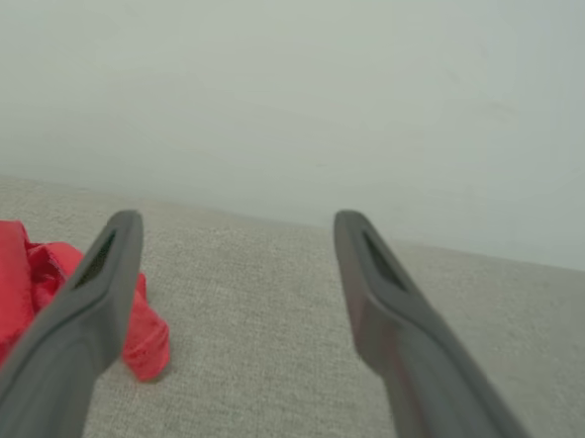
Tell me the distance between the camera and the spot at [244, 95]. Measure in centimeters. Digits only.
52.6
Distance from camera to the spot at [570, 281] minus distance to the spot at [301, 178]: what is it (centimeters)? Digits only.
-17.9
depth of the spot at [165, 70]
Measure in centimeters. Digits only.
52.0
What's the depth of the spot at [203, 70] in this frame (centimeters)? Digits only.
51.7
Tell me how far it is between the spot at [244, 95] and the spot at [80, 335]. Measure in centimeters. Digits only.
47.8
